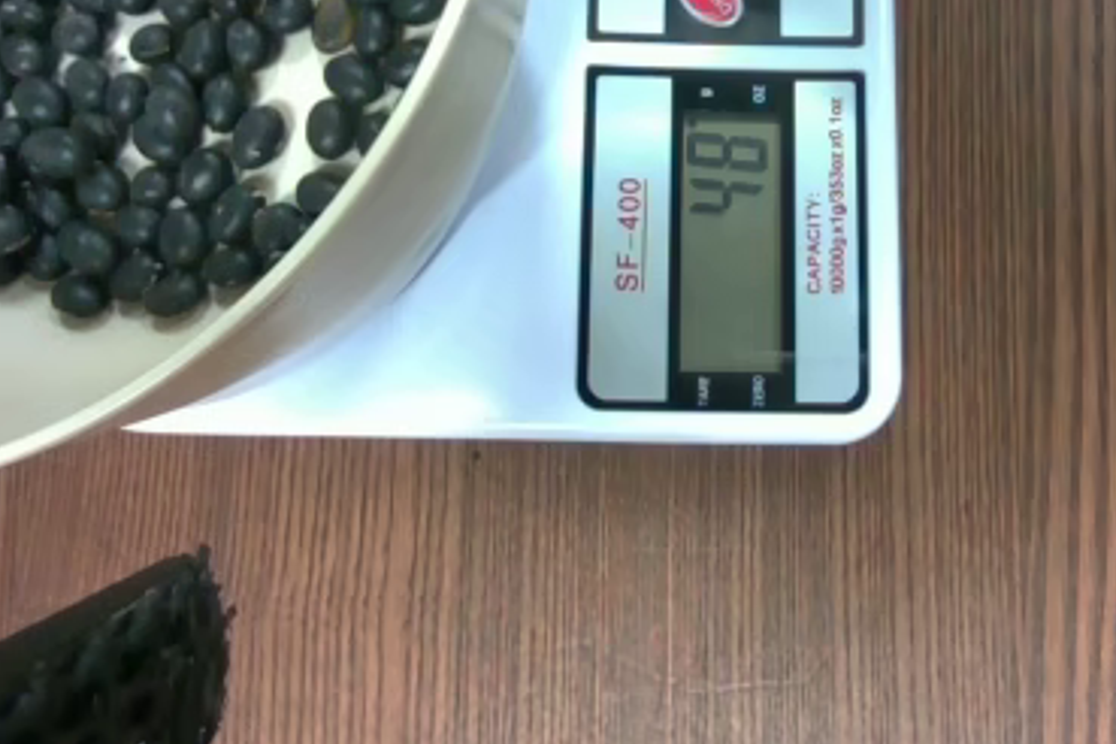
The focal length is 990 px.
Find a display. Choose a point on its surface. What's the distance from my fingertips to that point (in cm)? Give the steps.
Where the fingertips would meet: at (694, 619), depth: about 9.5 cm
Display: at (733, 143), depth: about 19.6 cm
Ahead = object depth - fingertip depth = 19.6 - 9.5 = 10.1 cm
Right of the fingertips: about 0.7 cm
Down from the fingertips: about -5.9 cm
Straight-line distance = sqrt(ahead^2 + right^2 + down^2) = sqrt(10.1^2 + 0.7^2 + (-5.9)^2) = 11.7 cm
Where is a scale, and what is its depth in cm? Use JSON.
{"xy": [651, 300], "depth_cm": 19.1}
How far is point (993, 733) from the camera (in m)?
0.19
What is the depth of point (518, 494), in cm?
20.8
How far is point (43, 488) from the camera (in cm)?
21.6
